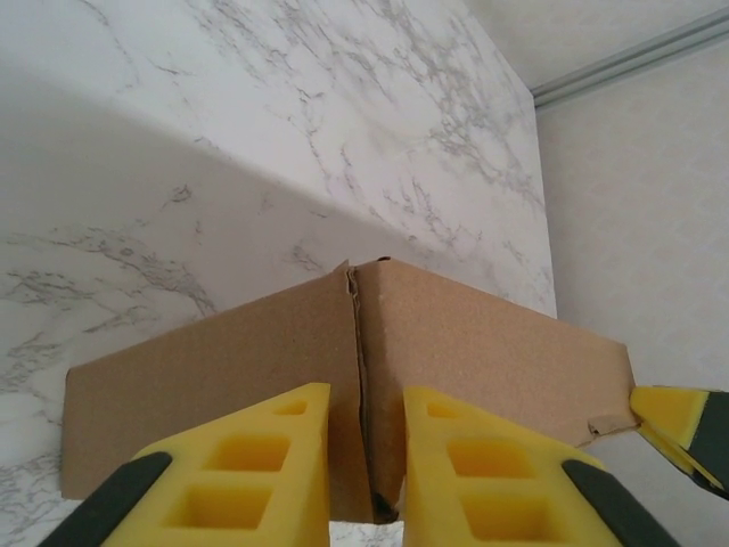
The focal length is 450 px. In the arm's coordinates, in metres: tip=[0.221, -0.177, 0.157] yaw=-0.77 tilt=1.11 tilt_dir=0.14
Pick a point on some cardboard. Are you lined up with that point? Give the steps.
Cardboard: at (378, 327)
Spot straight below the gripper: (367, 410)
Offset right in the picture ≈ -0.002 m
Offset up in the picture ≈ 0.018 m
Picture right, in the arm's axes = (cos(yaw), sin(yaw)) = (cos(-0.77), sin(-0.77)) = (0.718, -0.696)
Picture up, in the arm's axes = (-sin(yaw), cos(yaw)) = (0.696, 0.718)
Move = offset right × picture right + offset up × picture up = -0.002 × (0.718, -0.696) + 0.018 × (0.696, 0.718) = (0.011, 0.014) m
Goal = tip + move = (0.221, -0.177) + (0.011, 0.014) = (0.232, -0.163) m
Length of the move = √(0.011² + 0.014²) = 0.018 m
Lined up (within 0.02 m)? 0.018 < 0.02, so yes
